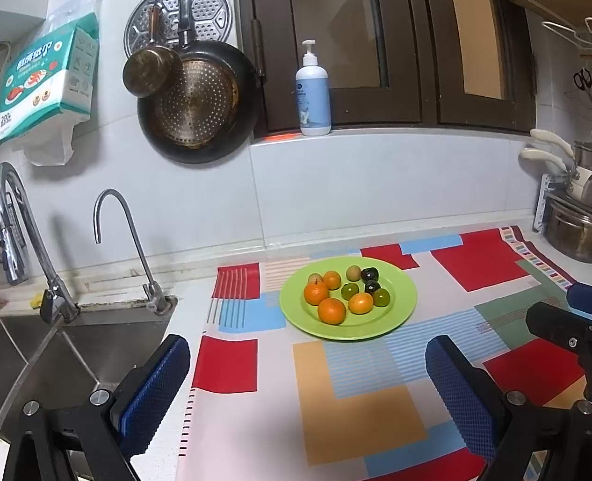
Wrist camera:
- nearest pick (pixel [277, 470], pixel [244, 398]): pixel [277, 470]
- viewer distance to pixel [172, 372]: 0.092 meters
- closer to camera (pixel [184, 400] vs pixel [484, 39]): pixel [184, 400]
- straight-line distance pixel [244, 398] to pixel [484, 39]: 0.890 meters
- more remote of pixel [89, 270] and pixel [286, 50]: pixel [89, 270]
- 3D distance between pixel [277, 470] and pixel [172, 372]: 0.215 meters
